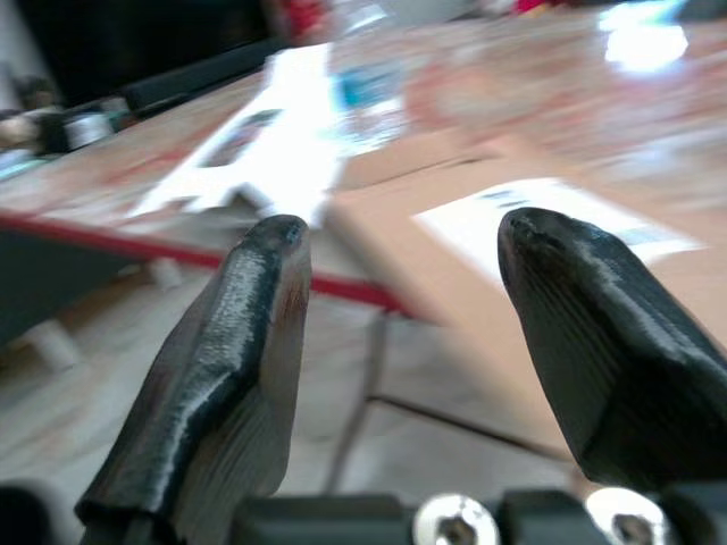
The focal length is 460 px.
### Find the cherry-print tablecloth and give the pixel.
Cherry-print tablecloth not visible

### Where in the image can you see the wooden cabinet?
Not found

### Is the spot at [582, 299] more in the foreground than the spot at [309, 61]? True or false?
True

